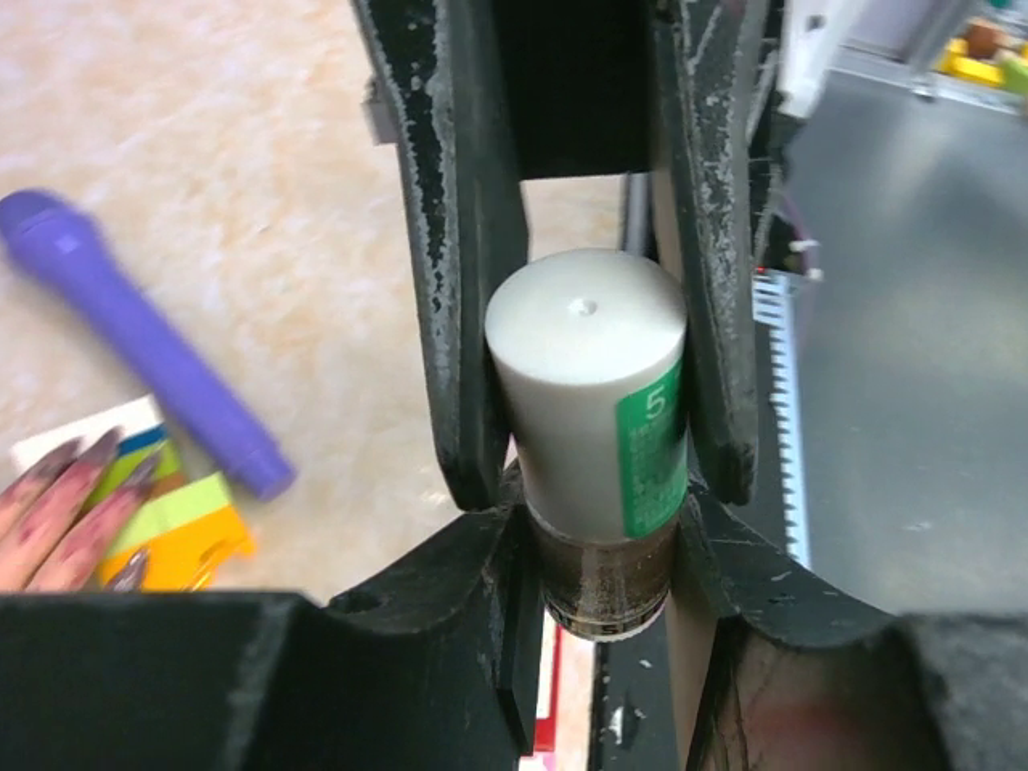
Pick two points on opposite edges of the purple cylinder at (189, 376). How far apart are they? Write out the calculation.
Real span ≈ 23.3 cm
Edge pixels: (8, 196), (293, 479)
Apparent span = sqrt((293 - 8)^2 + (479 - 196)^2) = 402 px
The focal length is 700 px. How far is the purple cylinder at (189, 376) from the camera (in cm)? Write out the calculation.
Distance = focal length * real span / apparent span = 700 * 23.3 / 402 = 40.6 cm
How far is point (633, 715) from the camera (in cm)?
37.9
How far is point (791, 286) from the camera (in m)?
0.548
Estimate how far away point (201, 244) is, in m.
0.454
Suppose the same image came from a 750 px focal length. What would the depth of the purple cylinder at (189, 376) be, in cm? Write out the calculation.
Distance = focal length * real span / apparent span = 750 * 23.3 / 402 = 43.5 cm
